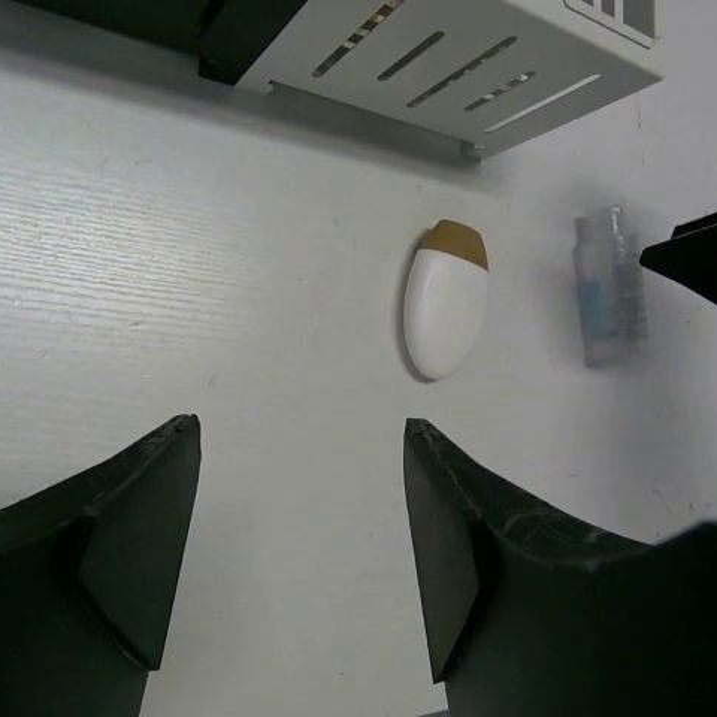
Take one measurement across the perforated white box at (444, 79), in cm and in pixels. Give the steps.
Actual span ≈ 21.8 cm
Edges: (242, 79), (660, 79)
Span in pixels = 660 − 242 = 418 px
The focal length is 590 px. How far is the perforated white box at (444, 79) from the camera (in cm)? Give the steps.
Depth = focal length × actual span ÷ span in pixels = 590 × 21.8 ÷ 418 = 30.8 cm
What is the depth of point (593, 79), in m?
0.303
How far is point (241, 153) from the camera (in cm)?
32.1
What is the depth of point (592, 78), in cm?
30.5
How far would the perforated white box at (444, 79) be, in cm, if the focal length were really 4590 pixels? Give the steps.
Depth = focal length × actual span ÷ span in pixels = 4590 × 21.8 ÷ 418 = 239.4 cm
